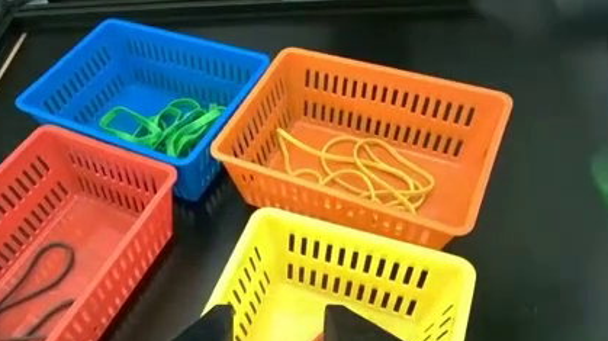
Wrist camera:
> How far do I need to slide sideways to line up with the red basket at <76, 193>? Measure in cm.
13.1 cm left
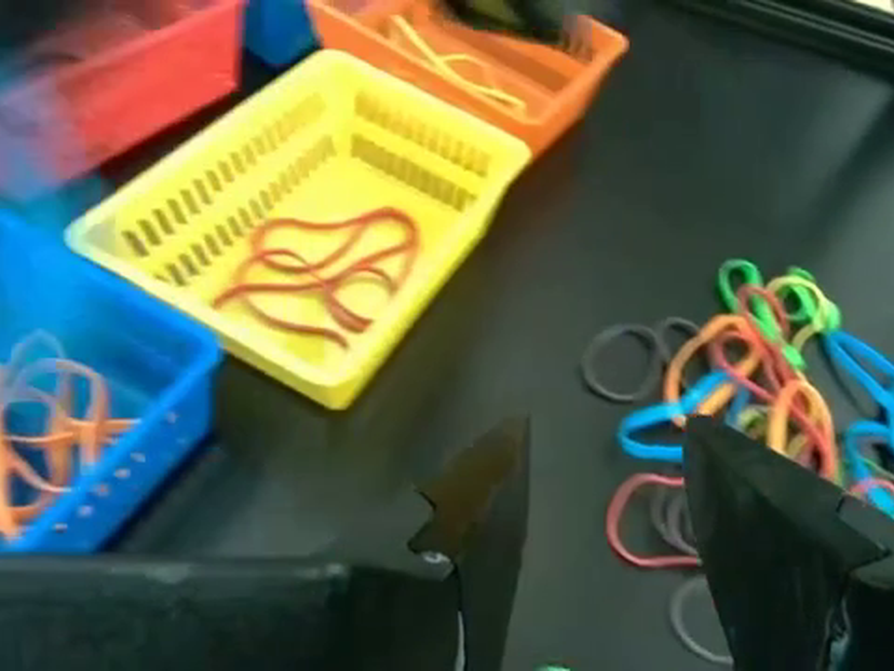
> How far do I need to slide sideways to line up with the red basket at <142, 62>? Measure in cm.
19.2 cm left
